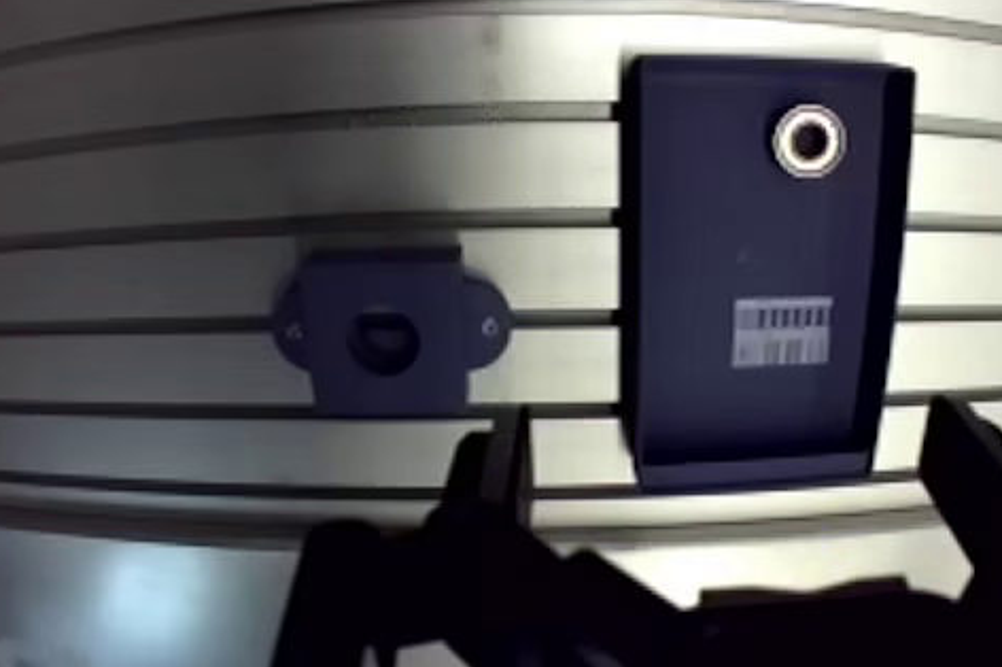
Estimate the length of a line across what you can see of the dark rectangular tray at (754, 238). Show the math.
Real size ≈ 13.5 cm
Opposite edges: (620, 274), (899, 274)
Size in the image = 899 - 620 = 279 px
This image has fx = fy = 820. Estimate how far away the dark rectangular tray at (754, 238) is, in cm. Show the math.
Depth = focal length * real size / size in the image = 820 * 13.5 / 279 = 39.7 cm
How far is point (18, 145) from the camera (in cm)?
35.0
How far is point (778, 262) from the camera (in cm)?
38.7
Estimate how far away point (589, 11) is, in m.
0.35
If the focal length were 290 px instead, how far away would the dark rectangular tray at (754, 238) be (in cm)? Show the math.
Depth = focal length * real size / size in the image = 290 * 13.5 / 279 = 14.0 cm
